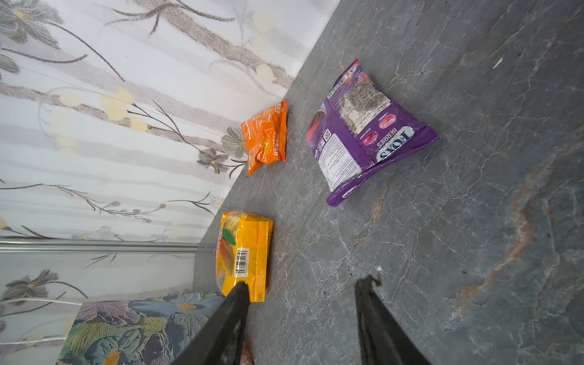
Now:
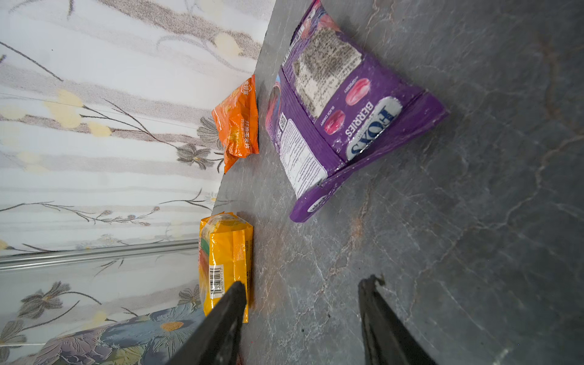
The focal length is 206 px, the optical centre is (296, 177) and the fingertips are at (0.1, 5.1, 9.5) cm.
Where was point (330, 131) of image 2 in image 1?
[366, 143]
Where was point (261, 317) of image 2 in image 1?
[277, 296]
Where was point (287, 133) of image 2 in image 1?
[331, 143]
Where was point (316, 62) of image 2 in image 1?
[358, 100]
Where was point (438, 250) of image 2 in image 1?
[431, 213]
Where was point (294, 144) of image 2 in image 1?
[336, 150]
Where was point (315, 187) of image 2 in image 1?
[350, 179]
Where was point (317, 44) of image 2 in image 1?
[359, 89]
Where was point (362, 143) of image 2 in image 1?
[388, 151]
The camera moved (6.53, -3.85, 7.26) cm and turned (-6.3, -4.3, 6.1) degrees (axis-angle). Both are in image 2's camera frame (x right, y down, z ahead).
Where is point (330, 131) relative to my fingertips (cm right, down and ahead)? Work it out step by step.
In image 1: (366, 143)
Lens distortion: small
Without the rotation = (366, 143) rotated by (6.3, 4.3, -6.1) degrees = (380, 109)
Parallax in x = 380 - 330 = 50 px
Pixels from centre = 380 - 296 = 84 px
Depth = (focal length * move right - pixels from centre * move ahead) / parallax = (206 * 6.53 - 84 * 7.26) / 50 = (1345.18 - 609.84) / 50 = 735.34 / 50 = 14.7 cm
Right of the camera ≈ 2.4 cm
Down from the camera ≈ -3.1 cm
Offset = (right, down, depth) - fingertips = (2.4, -3.1, 14.7) - (0.1, 5.1, 9.5) = (2.3, -8.2, 5.2) cm
If I closed now, would that point be between the fingertips? no
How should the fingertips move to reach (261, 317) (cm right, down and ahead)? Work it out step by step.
In image 1: (277, 296)
Lens distortion: small
Without the rotation = (277, 296) rotated by (6.3, 4.3, -6.1) degrees = (304, 268)
Parallax in y = 268 - 317 = -49 px
Pixels from centre = 268 - 177 = 91 px
Depth = (focal length * move down - pixels from centre * move ahead) / parallax = (206 * (-3.85) - 91 * 7.26) / (-49) = (-793.1 - 660.66) / (-49) = -1453.76 / (-49) = 29.7 cm
Right of the camera ≈ -5.2 cm
Down from the camera ≈ 18.9 cm
Offset = (right, down, depth) - fingertips = (-5.2, 18.9, 29.7) - (0.1, 5.1, 9.5) = (-5.3, 13.8, 20.2) cm
If I closed now, would that point be between the fingertips? no
